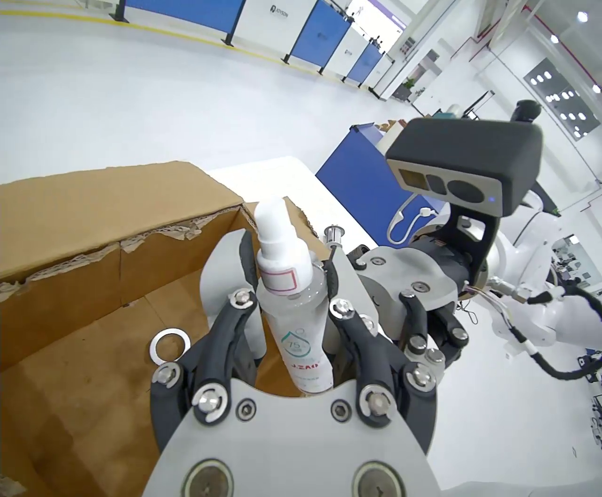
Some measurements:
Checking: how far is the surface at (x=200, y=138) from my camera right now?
1.65 m

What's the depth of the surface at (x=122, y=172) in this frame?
0.24 m

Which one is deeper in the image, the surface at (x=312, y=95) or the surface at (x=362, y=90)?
the surface at (x=362, y=90)

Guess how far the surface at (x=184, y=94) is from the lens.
1.82 m

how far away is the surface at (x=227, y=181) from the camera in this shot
0.55 m

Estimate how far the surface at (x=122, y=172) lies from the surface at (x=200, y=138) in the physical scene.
1.67 m

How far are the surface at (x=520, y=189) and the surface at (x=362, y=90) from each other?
7.17 m

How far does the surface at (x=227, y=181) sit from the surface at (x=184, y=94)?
1.88 m

